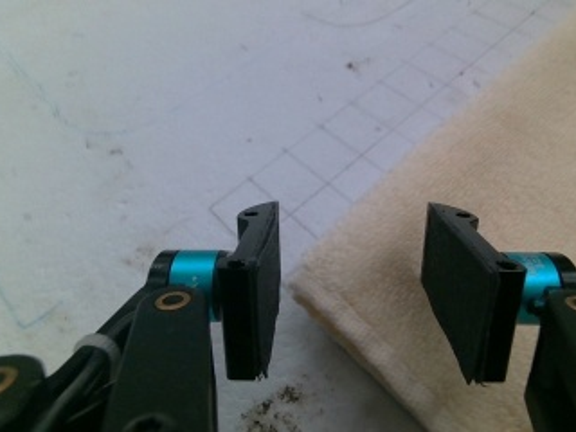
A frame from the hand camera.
distance the towel located at 555,153 to the point at 501,247 = 0.06 m
distance the point at 202,175 to the point at 476,348 = 0.12 m
distance the point at 65,53 to the point at 486,339 = 0.24 m
distance the point at 386,301 to the point at 344,179 = 0.06 m
